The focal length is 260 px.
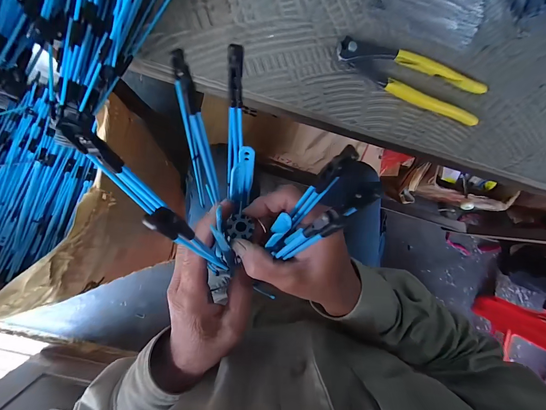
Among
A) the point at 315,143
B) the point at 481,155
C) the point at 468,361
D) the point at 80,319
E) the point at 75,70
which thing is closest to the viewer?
the point at 75,70

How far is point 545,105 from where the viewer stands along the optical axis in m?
0.29

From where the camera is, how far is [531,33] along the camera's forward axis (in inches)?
11.37

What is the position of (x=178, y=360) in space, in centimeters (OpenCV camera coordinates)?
(-8.0, 13.0, 21.7)

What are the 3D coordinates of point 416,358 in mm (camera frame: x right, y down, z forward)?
(142, 151, 254)

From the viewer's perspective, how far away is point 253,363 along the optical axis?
21.5cm

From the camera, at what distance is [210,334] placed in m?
0.20

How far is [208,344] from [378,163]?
830 millimetres

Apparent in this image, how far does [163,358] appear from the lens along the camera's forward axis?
223mm

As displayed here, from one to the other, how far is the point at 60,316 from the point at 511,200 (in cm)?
160.8

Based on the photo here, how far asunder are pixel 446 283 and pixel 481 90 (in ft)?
3.28

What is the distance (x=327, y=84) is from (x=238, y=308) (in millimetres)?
234

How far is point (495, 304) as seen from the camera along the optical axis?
0.99 m

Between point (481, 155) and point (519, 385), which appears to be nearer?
point (519, 385)

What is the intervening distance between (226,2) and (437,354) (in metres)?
0.41

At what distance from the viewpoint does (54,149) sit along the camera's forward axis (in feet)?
1.36

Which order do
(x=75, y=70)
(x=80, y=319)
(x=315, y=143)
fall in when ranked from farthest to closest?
1. (x=80, y=319)
2. (x=315, y=143)
3. (x=75, y=70)

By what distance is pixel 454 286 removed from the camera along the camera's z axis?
1038mm

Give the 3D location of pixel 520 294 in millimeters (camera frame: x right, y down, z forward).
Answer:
(1008, 364, 1050)

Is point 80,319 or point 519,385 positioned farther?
point 80,319

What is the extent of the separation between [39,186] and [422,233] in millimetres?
1145

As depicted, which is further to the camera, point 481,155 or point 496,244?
point 496,244

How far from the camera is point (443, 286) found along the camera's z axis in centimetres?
103.2
